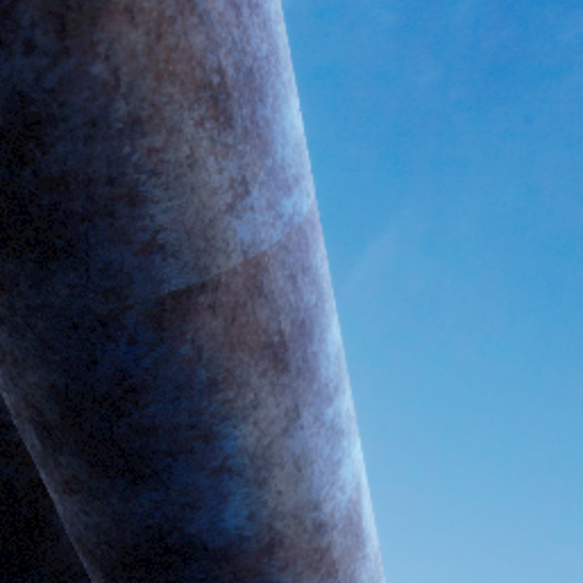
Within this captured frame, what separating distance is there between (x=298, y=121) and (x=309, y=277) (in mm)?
230

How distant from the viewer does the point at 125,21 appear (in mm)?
800

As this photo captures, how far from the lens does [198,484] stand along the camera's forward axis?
107 cm

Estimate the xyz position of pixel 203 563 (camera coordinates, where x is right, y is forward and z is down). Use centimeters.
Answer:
(-14, 114, 44)

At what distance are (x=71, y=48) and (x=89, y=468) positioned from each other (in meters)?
0.60

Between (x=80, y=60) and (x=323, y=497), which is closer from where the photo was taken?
(x=80, y=60)

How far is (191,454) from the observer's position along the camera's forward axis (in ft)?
3.43

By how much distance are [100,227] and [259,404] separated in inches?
14.0

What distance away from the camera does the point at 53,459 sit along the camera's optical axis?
1.10m

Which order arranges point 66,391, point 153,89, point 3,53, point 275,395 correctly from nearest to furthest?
point 3,53 → point 153,89 → point 66,391 → point 275,395

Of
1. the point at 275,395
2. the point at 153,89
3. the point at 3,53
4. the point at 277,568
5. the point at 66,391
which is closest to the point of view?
the point at 3,53

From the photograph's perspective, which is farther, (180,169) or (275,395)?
(275,395)

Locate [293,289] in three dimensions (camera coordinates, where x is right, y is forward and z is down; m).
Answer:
(0.00, 1.06, 0.00)

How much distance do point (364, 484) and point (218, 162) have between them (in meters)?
0.75

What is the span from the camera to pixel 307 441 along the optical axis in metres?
1.14

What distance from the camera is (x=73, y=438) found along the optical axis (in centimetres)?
105

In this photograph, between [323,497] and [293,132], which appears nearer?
[293,132]

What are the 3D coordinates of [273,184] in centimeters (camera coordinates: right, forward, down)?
(-3, 100, -14)

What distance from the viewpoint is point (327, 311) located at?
3.88 ft

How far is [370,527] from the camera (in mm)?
1432

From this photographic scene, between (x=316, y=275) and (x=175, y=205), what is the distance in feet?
0.99

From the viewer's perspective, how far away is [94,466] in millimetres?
1065

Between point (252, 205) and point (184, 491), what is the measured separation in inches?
17.3
